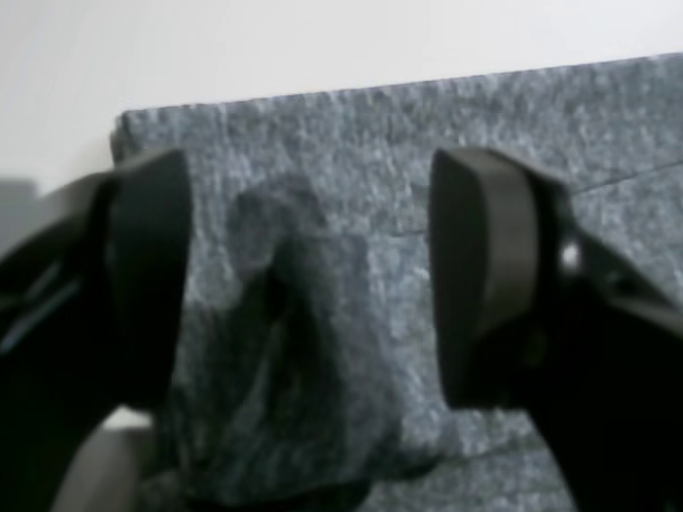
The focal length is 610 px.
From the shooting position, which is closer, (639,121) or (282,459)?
(282,459)

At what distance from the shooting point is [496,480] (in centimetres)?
18.0

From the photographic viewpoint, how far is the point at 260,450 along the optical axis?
15.2cm

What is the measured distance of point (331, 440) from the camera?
0.494ft

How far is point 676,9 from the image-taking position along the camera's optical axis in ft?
0.725

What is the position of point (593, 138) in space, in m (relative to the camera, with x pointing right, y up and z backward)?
(0.086, 0.040, -0.208)

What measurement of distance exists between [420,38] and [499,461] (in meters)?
0.133

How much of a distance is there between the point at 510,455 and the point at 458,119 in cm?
10.4

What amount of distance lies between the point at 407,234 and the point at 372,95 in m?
0.044

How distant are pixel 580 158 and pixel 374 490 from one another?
12.6 cm

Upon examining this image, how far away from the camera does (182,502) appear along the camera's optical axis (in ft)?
0.511

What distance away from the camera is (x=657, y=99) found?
21.5cm

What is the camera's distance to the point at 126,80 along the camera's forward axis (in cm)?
17.4

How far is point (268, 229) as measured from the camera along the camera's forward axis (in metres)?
0.176

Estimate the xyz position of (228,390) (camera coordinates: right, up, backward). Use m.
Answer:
(-0.029, -0.035, -0.158)

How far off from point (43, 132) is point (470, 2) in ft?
0.462

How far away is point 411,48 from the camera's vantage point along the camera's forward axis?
0.195 meters

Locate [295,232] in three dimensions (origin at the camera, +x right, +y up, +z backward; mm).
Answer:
(-13, 7, -176)

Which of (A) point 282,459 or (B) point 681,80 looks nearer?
(A) point 282,459

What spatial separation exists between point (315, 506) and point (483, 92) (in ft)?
0.444
